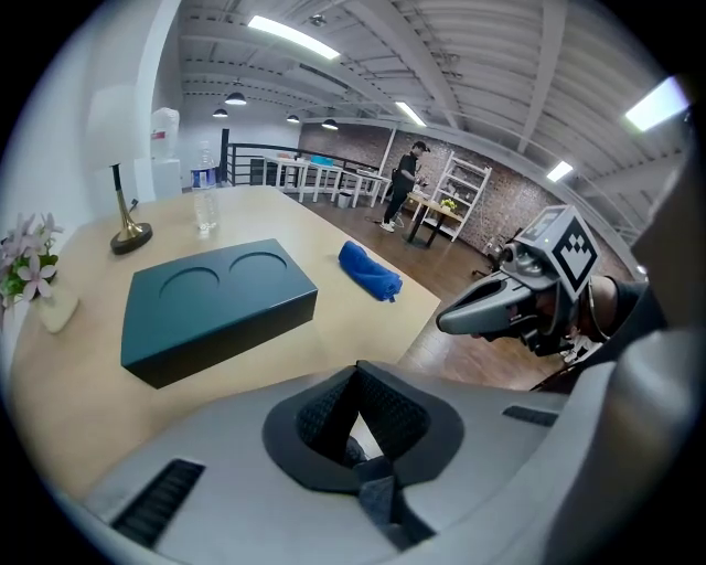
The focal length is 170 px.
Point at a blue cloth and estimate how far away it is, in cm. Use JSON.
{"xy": [383, 283], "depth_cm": 33.0}
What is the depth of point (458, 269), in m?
2.591
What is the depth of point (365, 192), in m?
4.577
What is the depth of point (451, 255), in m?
3.017
